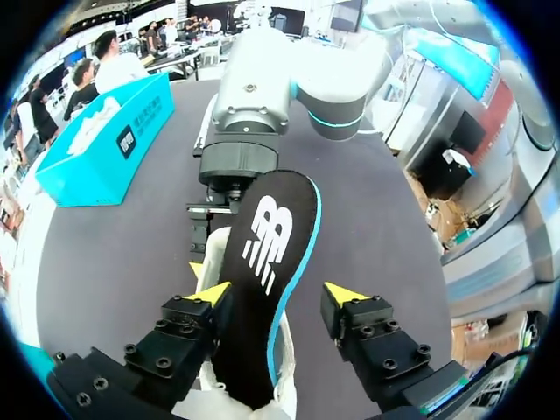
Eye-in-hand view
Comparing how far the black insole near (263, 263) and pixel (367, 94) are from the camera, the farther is pixel (367, 94).
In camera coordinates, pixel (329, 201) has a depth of 31.7 cm.
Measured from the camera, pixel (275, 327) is 9.0 cm away.
